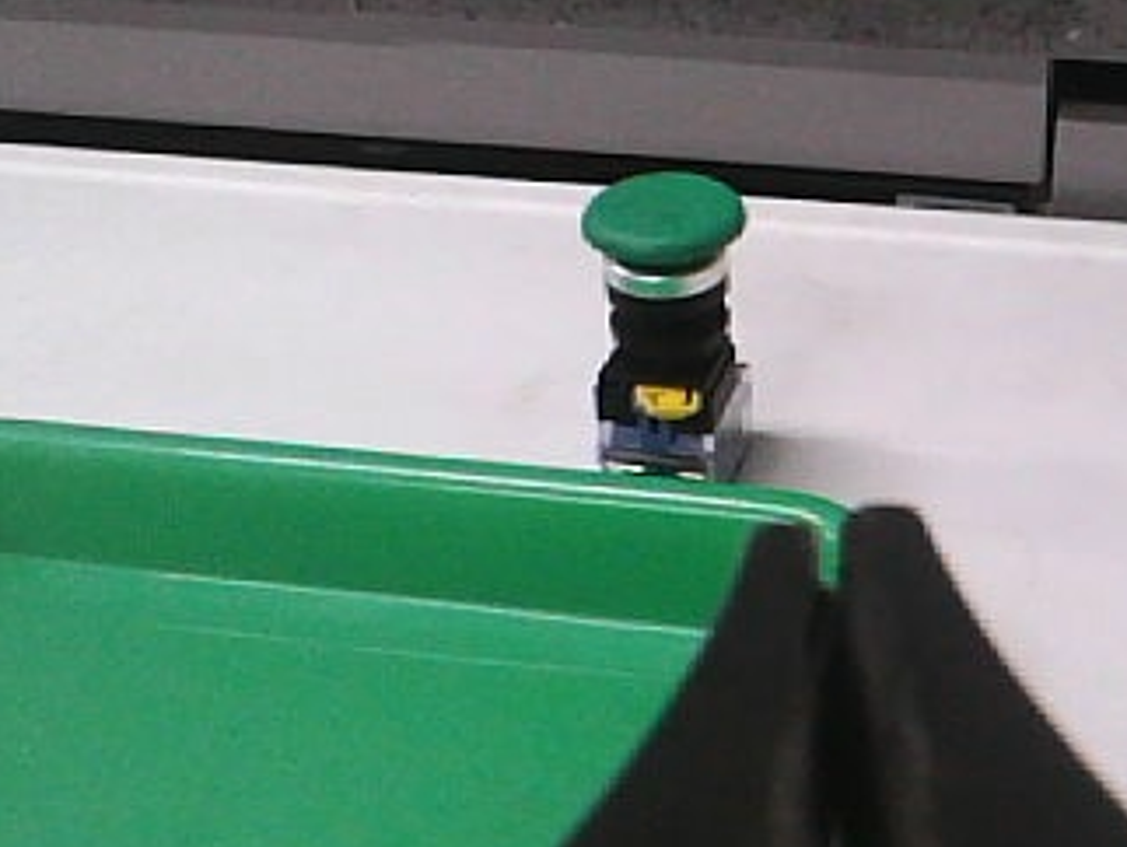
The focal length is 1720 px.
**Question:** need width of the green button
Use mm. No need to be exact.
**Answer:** 37mm

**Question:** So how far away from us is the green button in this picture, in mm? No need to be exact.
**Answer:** 397mm

